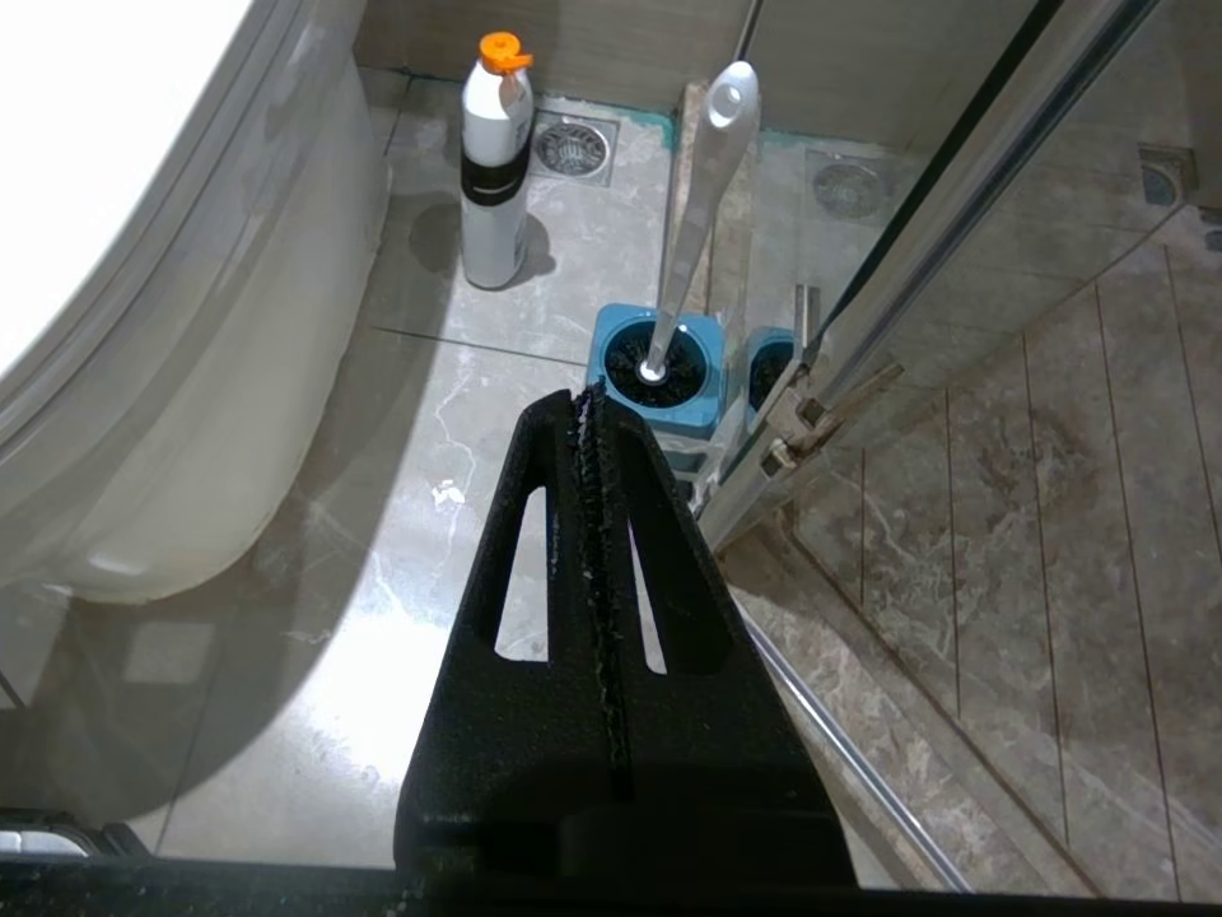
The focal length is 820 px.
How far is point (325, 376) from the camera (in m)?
0.796
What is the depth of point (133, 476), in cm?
47.2
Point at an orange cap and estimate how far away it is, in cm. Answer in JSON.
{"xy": [502, 46], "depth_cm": 61.9}
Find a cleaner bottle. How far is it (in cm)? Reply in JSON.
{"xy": [497, 99], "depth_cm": 64.8}
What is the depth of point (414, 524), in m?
0.748
